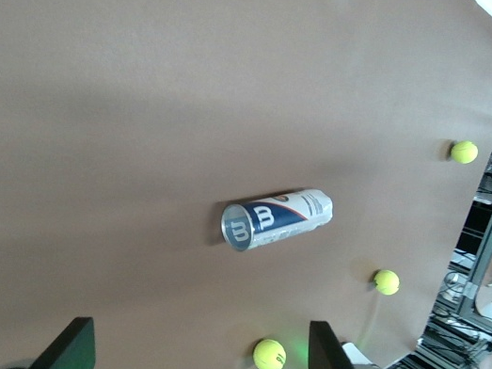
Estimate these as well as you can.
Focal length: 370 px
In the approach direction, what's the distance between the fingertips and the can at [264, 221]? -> I'd say 39.6cm.
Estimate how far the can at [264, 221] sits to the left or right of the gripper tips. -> That's 7.0cm to the right.
